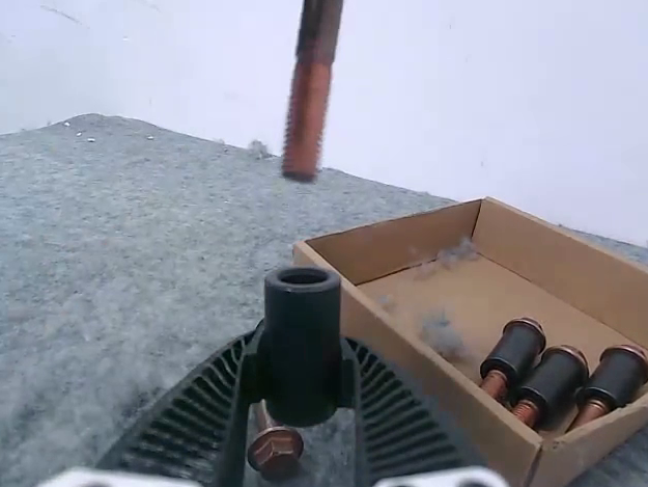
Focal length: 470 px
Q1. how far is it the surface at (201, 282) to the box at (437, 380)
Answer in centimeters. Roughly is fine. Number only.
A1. 17

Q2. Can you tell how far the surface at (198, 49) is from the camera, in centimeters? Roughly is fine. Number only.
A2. 54

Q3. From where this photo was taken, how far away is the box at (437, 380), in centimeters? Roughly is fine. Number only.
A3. 17

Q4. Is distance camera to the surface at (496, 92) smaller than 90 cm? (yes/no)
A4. yes

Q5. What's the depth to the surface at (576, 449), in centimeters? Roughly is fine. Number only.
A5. 16

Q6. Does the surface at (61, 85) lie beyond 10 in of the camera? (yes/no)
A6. yes

